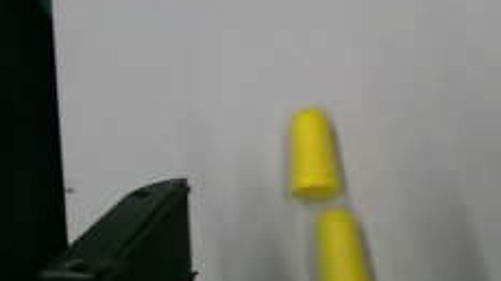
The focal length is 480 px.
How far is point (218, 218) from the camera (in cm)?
12.9
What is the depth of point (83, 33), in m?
0.150
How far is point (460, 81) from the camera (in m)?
0.138
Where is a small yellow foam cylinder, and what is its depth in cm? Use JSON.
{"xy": [343, 262], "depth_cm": 11.3}
